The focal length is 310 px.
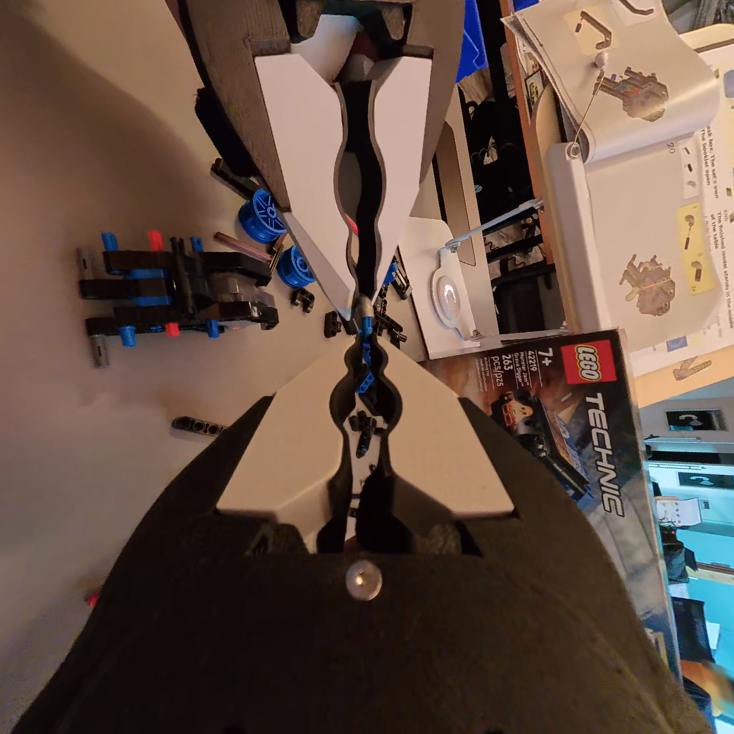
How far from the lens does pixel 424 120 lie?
12.0 centimetres

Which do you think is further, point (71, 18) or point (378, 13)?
point (71, 18)

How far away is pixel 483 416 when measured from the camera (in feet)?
0.287

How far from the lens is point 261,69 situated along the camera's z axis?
0.290 feet

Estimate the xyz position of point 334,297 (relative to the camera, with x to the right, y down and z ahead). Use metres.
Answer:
(-0.016, -0.034, 0.151)

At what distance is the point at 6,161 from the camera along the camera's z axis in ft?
0.451

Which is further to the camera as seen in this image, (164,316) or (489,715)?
(164,316)

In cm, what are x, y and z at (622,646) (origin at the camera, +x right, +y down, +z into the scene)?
(3.8, 4.2, 4.6)

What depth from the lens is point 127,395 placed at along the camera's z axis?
159mm

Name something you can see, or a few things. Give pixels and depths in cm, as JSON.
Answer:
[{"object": "chassis", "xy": [174, 292], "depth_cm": 13.7}, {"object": "box", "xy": [556, 413], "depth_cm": 24.2}, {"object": "table", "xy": [99, 119], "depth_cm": 16.5}, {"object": "open instruction booklet", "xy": [643, 119], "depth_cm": 26.7}, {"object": "grey sleeve", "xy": [364, 305], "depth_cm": 15.4}]

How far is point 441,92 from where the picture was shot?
11.8cm

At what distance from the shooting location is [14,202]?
13.8 cm

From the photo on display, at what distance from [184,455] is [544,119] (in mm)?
404

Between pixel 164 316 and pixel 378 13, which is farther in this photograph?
pixel 164 316

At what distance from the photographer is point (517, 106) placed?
163.4 centimetres

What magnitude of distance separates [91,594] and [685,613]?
3441 mm

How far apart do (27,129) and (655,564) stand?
0.440 meters

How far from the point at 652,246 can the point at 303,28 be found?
367 millimetres
